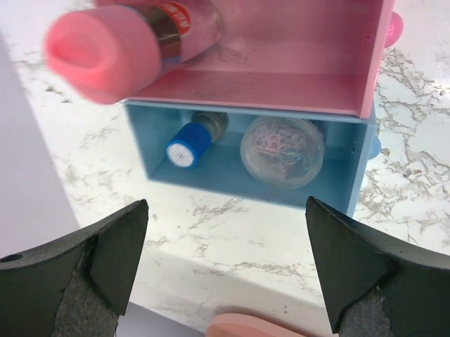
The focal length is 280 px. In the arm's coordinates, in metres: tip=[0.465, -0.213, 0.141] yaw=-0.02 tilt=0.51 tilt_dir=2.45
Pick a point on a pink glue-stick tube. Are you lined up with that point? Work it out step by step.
Pink glue-stick tube: at (110, 50)
Where the gripper would land: (264, 148)
Offset right in the picture ≈ -0.055 m
Offset up in the picture ≈ 0.075 m
Picture right, in the arm's axes = (cos(yaw), sin(yaw)) = (cos(-0.02), sin(-0.02)) = (1.000, -0.020)
Picture up, in the arm's axes = (-sin(yaw), cos(yaw)) = (0.020, 1.000)
Move = offset right × picture right + offset up × picture up = -0.055 × (1.000, -0.020) + 0.075 × (0.020, 1.000) = (-0.053, 0.076) m
Goal = tip + move = (0.465, -0.213) + (-0.053, 0.076) = (0.412, -0.137) m
Length of the move = √((-0.053)² + 0.076²) = 0.093 m
Lined up (within 0.02 m)? 0.093 ≥ 0.02, so no
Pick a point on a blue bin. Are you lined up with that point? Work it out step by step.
Blue bin: at (341, 138)
Where the gripper would land: (264, 148)
Offset right in the picture ≈ 0.051 m
Offset up in the picture ≈ -0.007 m (measured in the arm's xy plane; from this camera angle, the point appears above the landing spot)
Picture right, in the arm's axes = (cos(yaw), sin(yaw)) = (cos(-0.02), sin(-0.02)) = (1.000, -0.020)
Picture up, in the arm's axes = (-sin(yaw), cos(yaw)) = (0.020, 1.000)
Move = offset right × picture right + offset up × picture up = 0.051 × (1.000, -0.020) + (-0.007) × (0.020, 1.000) = (0.051, -0.008) m
Goal = tip + move = (0.465, -0.213) + (0.051, -0.008) = (0.516, -0.221) m
Length of the move = √(0.051² + (-0.008)²) = 0.052 m
Lined up (within 0.02 m)? 0.052 ≥ 0.02, so no
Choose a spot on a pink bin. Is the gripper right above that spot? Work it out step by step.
Pink bin: at (305, 55)
Where the gripper would land: (264, 148)
Offset right in the picture ≈ 0.013 m
Offset up in the picture ≈ 0.056 m
Picture right, in the arm's axes = (cos(yaw), sin(yaw)) = (cos(-0.02), sin(-0.02)) = (1.000, -0.020)
Picture up, in the arm's axes = (-sin(yaw), cos(yaw)) = (0.020, 1.000)
Move = offset right × picture right + offset up × picture up = 0.013 × (1.000, -0.020) + 0.056 × (0.020, 1.000) = (0.014, 0.056) m
Goal = tip + move = (0.465, -0.213) + (0.014, 0.056) = (0.479, -0.157) m
Length of the move = √(0.014² + 0.056²) = 0.058 m
Lined up (within 0.02 m)? 0.058 ≥ 0.02, so no
